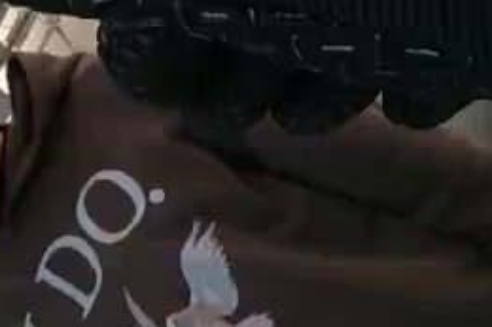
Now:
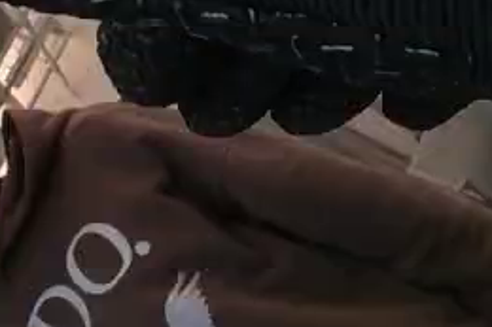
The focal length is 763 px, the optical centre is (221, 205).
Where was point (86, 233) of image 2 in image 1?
[97, 180]
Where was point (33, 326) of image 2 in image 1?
[41, 277]
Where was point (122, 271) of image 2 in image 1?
[135, 219]
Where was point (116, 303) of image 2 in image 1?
[128, 253]
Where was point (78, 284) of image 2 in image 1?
[89, 233]
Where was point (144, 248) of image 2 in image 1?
[159, 196]
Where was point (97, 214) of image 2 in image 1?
[109, 161]
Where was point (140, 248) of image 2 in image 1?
[155, 196]
